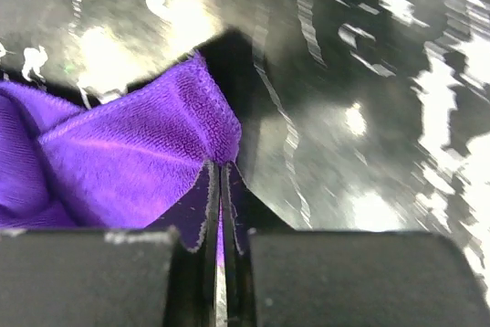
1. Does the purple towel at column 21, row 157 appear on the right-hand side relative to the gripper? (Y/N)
N
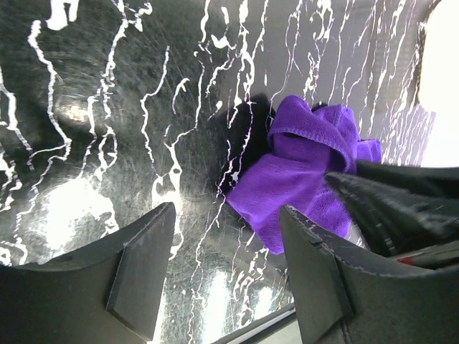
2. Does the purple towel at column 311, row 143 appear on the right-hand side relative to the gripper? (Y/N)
Y
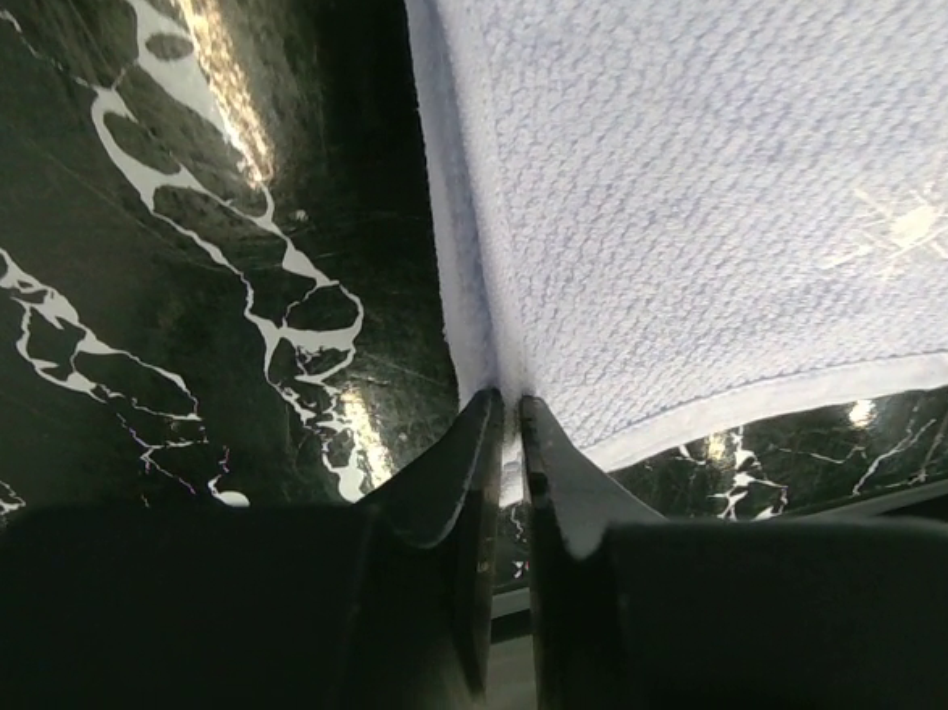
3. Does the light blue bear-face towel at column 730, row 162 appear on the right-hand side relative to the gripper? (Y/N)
Y
